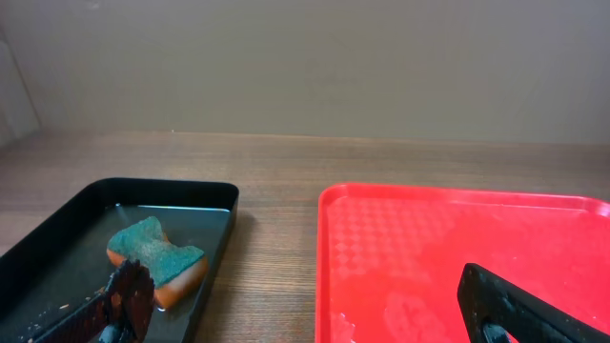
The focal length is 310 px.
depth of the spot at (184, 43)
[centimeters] ~53.4 cm
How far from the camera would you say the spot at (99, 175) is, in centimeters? ~46.4 cm
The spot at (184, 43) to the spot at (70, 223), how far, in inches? ~13.6 in
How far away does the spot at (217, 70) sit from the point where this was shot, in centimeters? ~55.6 cm
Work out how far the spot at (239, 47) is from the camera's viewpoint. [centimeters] ~53.7 cm
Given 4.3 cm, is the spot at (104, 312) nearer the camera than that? No
